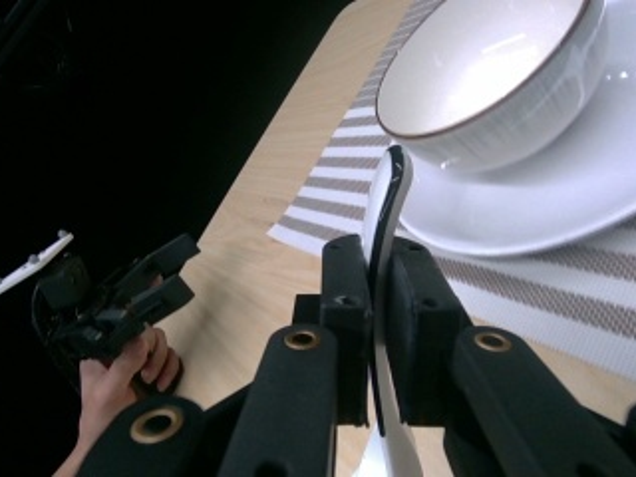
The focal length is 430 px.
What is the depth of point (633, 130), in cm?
19.9
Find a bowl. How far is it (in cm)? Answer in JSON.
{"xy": [491, 68], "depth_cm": 23.7}
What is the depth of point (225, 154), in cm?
116.4
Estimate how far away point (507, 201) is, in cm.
22.9
